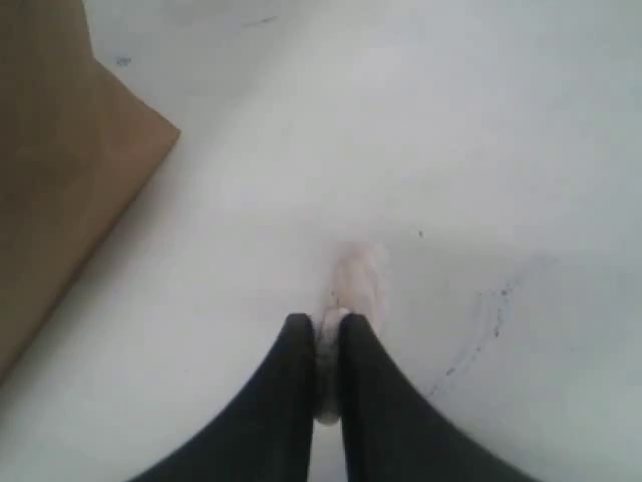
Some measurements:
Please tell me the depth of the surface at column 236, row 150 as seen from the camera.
Approximately 188 mm.

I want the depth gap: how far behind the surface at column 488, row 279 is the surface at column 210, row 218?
Approximately 26 mm.

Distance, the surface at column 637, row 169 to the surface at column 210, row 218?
Approximately 142 mm.

